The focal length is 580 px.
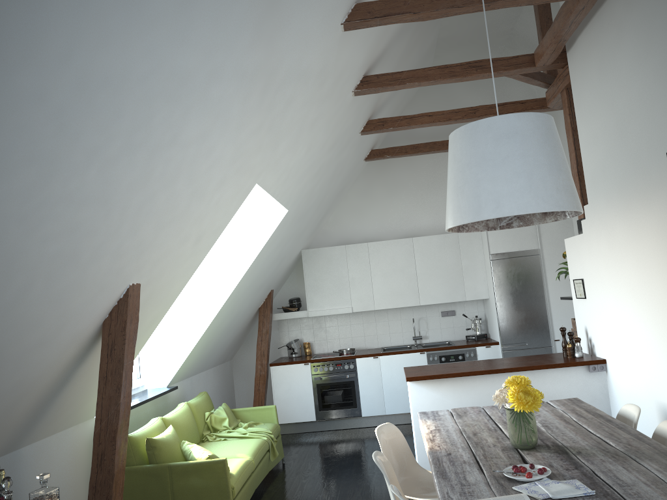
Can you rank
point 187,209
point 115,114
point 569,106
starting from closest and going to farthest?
point 115,114
point 187,209
point 569,106

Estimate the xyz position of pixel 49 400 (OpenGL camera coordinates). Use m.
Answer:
(-1.69, -0.90, -3.44)

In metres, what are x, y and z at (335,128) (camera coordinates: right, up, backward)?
(0.02, 1.15, -5.48)

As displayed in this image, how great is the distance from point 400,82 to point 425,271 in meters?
3.10

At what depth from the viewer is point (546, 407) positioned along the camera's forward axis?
388cm

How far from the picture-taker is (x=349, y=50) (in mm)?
4429

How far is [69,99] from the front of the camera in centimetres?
201

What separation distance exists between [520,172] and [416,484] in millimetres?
2140

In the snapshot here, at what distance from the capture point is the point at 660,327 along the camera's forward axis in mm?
3816

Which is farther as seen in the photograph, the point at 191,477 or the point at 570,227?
the point at 570,227

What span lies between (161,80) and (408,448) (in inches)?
109

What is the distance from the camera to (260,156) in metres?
4.11

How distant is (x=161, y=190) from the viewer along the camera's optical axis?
3063mm

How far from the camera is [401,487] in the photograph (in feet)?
11.9

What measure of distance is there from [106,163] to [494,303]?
18.9 feet

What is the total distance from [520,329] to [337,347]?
2.50m

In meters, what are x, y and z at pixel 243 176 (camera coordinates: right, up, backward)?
(-0.63, 0.52, -4.05)

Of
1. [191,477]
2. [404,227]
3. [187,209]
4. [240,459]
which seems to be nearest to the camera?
[187,209]

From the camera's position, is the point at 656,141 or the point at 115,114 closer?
the point at 115,114

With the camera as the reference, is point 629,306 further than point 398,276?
No

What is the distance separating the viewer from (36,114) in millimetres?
1916

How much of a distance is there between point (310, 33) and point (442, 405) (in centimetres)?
323

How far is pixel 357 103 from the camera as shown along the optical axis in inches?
223
